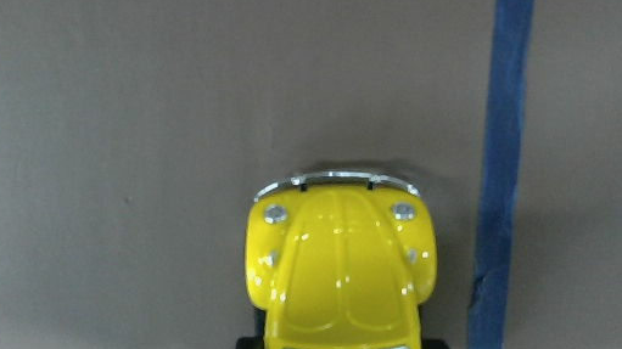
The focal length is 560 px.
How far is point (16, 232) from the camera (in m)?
0.16
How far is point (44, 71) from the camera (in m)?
0.15
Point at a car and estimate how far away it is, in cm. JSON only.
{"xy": [340, 253], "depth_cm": 14.0}
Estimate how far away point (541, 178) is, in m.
0.16
